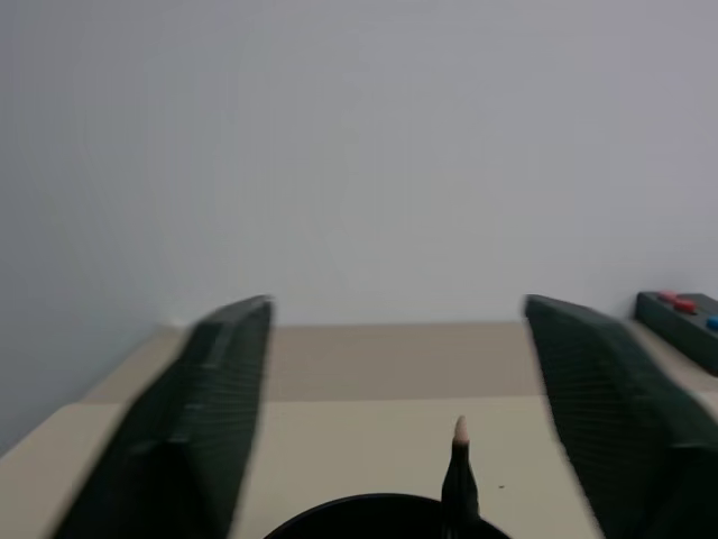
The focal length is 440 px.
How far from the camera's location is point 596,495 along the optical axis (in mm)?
73

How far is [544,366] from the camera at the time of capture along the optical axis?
9.4 centimetres

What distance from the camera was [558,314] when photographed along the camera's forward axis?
8.8 cm

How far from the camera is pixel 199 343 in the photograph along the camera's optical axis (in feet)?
0.244

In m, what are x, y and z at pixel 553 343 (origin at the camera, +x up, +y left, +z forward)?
(-0.014, -0.039, 0.089)

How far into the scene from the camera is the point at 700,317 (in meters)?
0.538

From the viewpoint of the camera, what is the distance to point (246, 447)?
8.1 centimetres

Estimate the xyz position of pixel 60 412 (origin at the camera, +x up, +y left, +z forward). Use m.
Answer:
(-0.136, 0.289, 0.420)

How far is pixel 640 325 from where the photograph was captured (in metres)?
0.619

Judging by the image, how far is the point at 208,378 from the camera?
6.6cm

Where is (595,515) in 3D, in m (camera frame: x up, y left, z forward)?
(-0.041, -0.040, 0.074)

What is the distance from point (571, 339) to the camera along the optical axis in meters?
0.081
